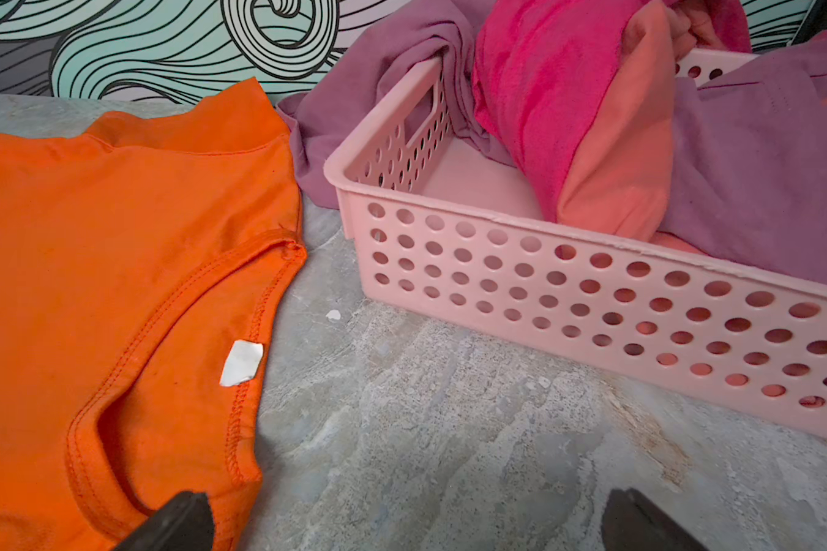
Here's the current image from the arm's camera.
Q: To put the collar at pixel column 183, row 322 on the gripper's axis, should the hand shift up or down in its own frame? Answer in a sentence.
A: For pointing at the collar at pixel column 183, row 322, the required vertical shift in the gripper's frame is down.
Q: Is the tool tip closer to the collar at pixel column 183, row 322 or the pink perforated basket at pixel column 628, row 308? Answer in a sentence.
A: Given the collar at pixel column 183, row 322 and the pink perforated basket at pixel column 628, row 308, the closer one to the gripper is the pink perforated basket.
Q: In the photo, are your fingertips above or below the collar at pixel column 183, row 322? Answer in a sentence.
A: In the photo, the fingertips are below the collar at pixel column 183, row 322.
